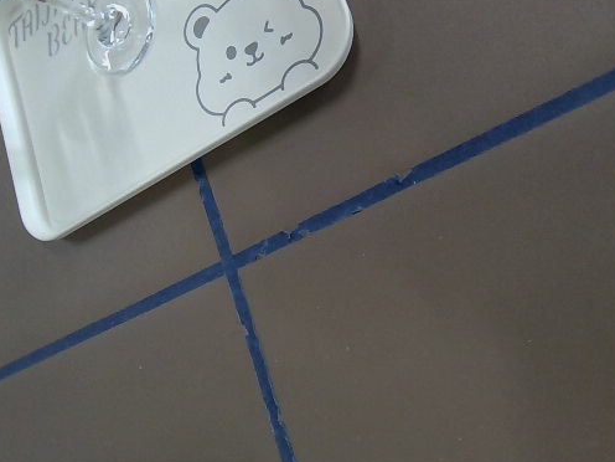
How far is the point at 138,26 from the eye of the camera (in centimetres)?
43.1

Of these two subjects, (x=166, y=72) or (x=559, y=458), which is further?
(x=166, y=72)

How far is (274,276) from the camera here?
36.9 cm

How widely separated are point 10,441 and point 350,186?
365mm

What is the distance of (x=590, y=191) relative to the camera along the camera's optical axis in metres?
0.281

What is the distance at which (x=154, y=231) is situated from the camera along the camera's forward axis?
419 mm

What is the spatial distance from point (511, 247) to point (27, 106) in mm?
408

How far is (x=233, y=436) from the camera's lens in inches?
14.90

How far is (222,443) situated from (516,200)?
243 mm

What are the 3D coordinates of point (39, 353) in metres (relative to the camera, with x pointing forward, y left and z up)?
(0.474, 0.216, -0.098)

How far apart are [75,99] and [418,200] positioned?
0.973 feet

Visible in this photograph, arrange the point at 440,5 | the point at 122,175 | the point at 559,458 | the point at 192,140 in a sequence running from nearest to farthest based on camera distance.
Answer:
the point at 559,458
the point at 440,5
the point at 192,140
the point at 122,175

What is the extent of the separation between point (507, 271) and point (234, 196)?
0.183 m

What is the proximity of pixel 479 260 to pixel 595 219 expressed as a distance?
6.2 centimetres

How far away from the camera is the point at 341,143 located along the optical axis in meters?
0.350

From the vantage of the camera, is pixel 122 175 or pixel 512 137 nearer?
pixel 512 137

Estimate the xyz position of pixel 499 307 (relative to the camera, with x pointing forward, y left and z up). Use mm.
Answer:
(300, -102, -41)

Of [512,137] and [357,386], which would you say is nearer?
[512,137]

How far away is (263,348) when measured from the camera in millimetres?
371

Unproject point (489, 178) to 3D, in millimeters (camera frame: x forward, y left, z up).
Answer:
(306, -98, 29)

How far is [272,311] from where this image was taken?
369 mm

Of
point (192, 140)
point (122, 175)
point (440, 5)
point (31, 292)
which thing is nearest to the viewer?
point (440, 5)

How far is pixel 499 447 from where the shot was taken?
0.976 ft
